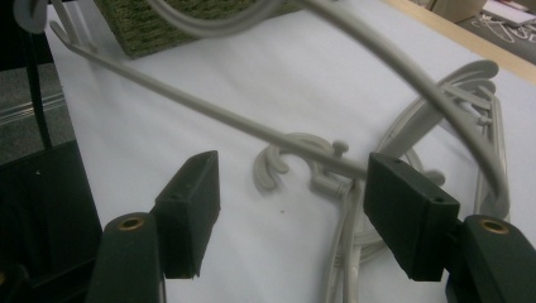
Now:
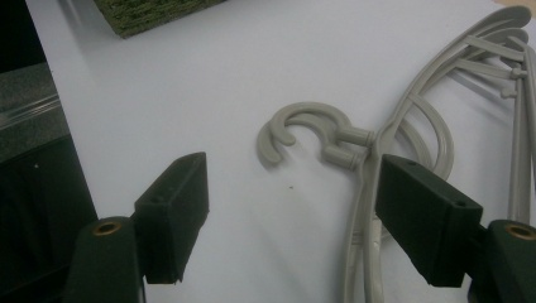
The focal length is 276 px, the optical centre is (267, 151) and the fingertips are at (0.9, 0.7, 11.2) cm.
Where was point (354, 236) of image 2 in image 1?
[336, 259]
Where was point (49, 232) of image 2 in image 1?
[49, 238]
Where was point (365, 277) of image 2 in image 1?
[344, 294]
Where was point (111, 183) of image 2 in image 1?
[116, 193]
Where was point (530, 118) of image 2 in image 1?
[493, 158]
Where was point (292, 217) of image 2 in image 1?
[282, 240]
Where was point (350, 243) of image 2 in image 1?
[332, 266]
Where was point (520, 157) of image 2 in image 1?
[482, 191]
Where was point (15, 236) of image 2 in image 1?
[14, 241]
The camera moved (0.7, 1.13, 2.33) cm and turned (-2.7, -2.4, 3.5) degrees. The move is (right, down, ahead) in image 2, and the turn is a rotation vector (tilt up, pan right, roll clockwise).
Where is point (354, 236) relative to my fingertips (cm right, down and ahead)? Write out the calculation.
In image 1: (336, 259)
Lens distortion: small
Without the rotation = (336, 259) rotated by (2.7, 2.4, -3.5) degrees = (353, 241)
Parallax in y = 241 - 236 = 5 px, too small to triangulate
Depth ≈ 17.7 cm
Right of the camera = (x - centre x) × depth / focal length = (354 - 267) × 17.7 / 276 = 5.6 cm
Down from the camera = (y - centre y) × depth / focal length = (236 - 151) × 17.7 / 276 = 5.5 cm
Offset = (right, down, depth) - fingertips = (5.6, 5.5, 17.7) - (0.9, 0.7, 11.2) = (4.7, 4.8, 6.5) cm
Would closing now pinch that exact spot? no
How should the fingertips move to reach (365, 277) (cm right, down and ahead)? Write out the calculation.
In image 1: (344, 294)
Lens distortion: small
Without the rotation = (344, 294) rotated by (2.7, 2.4, -3.5) degrees = (363, 274)
Parallax in y = 274 - 277 = -3 px, too small to triangulate
Depth ≈ 15.7 cm
Right of the camera = (x - centre x) × depth / focal length = (365 - 267) × 15.7 / 276 = 5.6 cm
Down from the camera = (y - centre y) × depth / focal length = (277 - 151) × 15.7 / 276 = 7.2 cm
Offset = (right, down, depth) - fingertips = (5.6, 7.2, 15.7) - (0.9, 0.7, 11.2) = (4.7, 6.5, 4.5) cm
Would closing now pinch that exact spot? no
